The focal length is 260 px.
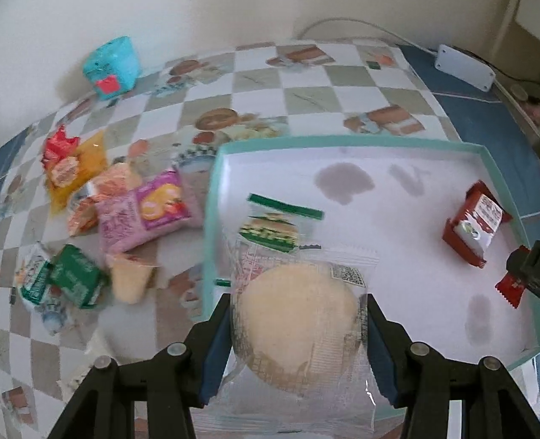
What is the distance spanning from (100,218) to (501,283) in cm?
33.7

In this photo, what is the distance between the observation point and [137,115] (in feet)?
1.06

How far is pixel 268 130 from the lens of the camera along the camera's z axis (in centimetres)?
27.7

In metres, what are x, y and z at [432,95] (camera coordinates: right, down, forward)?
(0.234, -0.188, 0.297)

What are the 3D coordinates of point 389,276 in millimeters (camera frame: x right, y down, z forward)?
(96, 46, 191)

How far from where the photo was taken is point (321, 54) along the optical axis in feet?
1.16

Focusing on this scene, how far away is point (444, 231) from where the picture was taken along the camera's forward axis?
197 mm

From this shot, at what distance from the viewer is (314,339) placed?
0.09m

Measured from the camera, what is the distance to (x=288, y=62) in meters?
0.35

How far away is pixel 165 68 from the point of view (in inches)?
14.94

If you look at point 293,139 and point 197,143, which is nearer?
point 293,139

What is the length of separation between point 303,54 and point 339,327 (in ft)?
1.33

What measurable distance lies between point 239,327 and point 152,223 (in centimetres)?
14.4

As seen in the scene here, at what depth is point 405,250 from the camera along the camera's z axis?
7.85 inches

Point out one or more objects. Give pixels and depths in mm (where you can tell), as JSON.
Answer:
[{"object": "small red candy packet", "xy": [510, 291], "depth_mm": 120}, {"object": "blue cloth", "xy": [487, 128], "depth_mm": 269}, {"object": "tray", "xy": [212, 213], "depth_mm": 205}, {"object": "teal box", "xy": [112, 67], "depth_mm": 307}, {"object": "clear-wrapped round bun packet", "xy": [301, 323]}, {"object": "white power strip", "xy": [464, 67], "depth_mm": 312}]

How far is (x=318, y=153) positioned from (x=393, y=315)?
0.16m

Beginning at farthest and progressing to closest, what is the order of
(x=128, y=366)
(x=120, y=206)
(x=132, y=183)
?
(x=132, y=183), (x=120, y=206), (x=128, y=366)

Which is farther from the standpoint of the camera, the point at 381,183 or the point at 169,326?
the point at 381,183
